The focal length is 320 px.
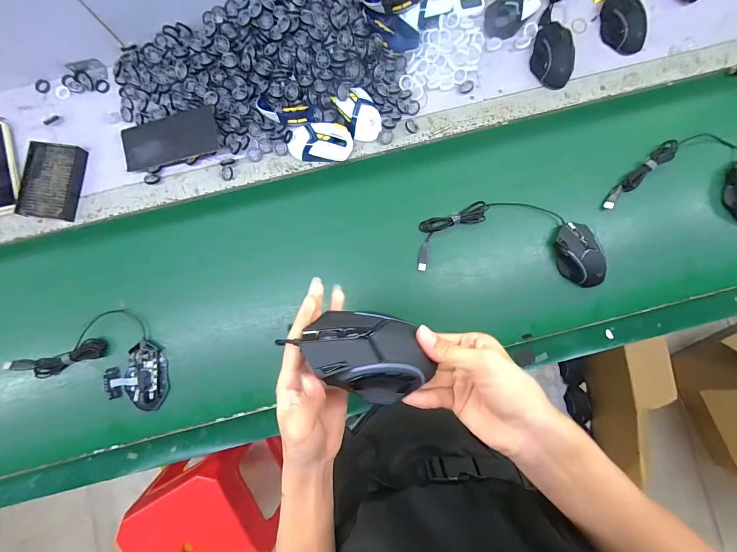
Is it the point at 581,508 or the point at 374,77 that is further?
the point at 374,77

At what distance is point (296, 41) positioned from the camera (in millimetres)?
534

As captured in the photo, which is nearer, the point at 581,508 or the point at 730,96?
the point at 581,508

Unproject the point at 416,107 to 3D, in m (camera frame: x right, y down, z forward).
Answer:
(0.088, -0.313, 0.591)

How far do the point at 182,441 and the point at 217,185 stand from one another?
1.484 ft

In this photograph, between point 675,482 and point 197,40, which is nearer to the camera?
point 197,40

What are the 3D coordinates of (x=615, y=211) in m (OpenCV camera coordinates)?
(0.448, -0.117, 0.578)

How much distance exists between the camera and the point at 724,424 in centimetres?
99.3

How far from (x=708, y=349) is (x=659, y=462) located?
0.525m

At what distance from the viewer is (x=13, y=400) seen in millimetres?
552

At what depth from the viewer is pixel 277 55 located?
0.540m

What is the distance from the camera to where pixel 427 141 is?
60.1cm

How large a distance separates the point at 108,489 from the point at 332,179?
1.412 m

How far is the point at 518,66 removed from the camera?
0.604m

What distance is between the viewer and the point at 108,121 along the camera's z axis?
1.910 ft

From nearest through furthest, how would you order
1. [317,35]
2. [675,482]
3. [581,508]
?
1. [581,508]
2. [317,35]
3. [675,482]

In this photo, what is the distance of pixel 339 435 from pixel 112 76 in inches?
29.19

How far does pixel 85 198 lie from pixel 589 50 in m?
0.974

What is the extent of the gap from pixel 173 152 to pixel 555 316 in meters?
0.749

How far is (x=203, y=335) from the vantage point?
0.579 m

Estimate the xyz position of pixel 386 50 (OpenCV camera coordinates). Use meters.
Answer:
(0.033, -0.407, 0.576)

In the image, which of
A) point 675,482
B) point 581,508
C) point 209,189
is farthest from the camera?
point 675,482

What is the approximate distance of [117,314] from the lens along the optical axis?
57.1cm
